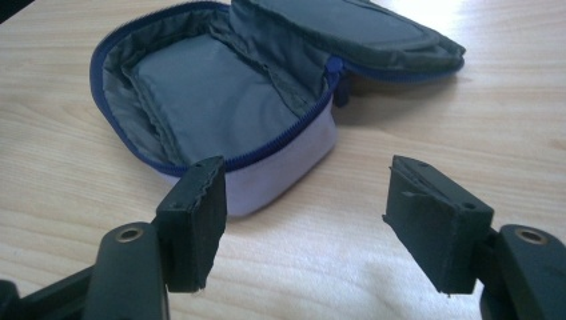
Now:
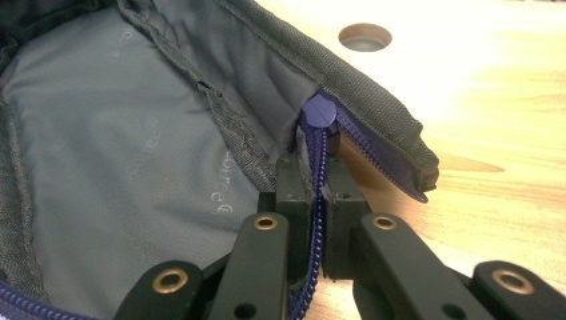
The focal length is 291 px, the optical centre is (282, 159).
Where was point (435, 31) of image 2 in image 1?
out of view
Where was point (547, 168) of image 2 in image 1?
[513, 74]
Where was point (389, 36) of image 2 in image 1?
out of view
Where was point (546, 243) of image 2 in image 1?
[505, 130]
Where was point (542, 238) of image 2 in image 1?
[502, 126]
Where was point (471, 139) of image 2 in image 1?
hidden
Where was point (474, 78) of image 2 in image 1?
[450, 13]
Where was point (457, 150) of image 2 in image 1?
hidden
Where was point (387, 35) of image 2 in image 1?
out of view
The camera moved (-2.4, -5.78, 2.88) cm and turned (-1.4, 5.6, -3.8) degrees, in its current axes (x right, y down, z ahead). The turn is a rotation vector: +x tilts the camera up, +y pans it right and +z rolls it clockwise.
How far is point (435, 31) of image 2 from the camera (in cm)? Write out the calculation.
Match in image 1: out of view, so can't triangulate
Estimated depth ~ 26.5 cm
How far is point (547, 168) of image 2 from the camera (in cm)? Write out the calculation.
Match in image 1: (513, 74)
Lens distortion: small
Corrected for the turn = (513, 74) rotated by (1.4, -5.6, 3.8) degrees = (476, 86)
Disparity in y = 86 - 168 = -82 px
Pixels from centre = 86 - 159 = -73 px
Depth = (focal length * move down - pixels from centre * move ahead) / disparity = (291 * (-5.78) - (-73) * 2.88) / (-82) = (-1681.98 - (-210.24)) / (-82) = -1471.74 / (-82) = 17.9 cm
